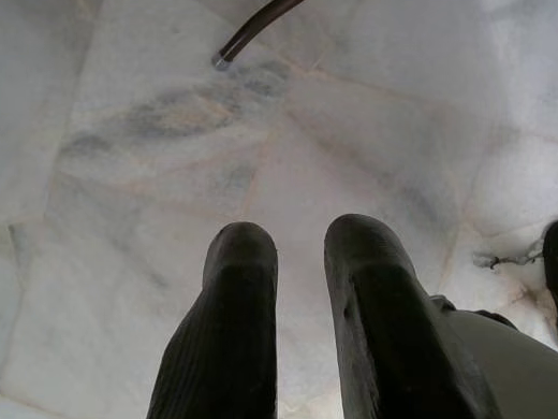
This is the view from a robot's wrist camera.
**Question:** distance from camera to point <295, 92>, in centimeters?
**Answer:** Maybe 66.2 centimeters.

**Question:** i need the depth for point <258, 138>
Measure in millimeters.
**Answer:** Approximately 660 millimeters.

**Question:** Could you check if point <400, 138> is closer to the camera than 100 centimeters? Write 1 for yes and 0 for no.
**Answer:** 1

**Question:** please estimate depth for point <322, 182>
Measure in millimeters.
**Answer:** Point <322, 182> sits about 648 millimeters away.

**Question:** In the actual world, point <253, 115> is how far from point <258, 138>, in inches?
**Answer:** Roughly 1.4 inches in a straight line.

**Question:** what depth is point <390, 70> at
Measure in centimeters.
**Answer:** Its depth is about 65.0 centimeters.

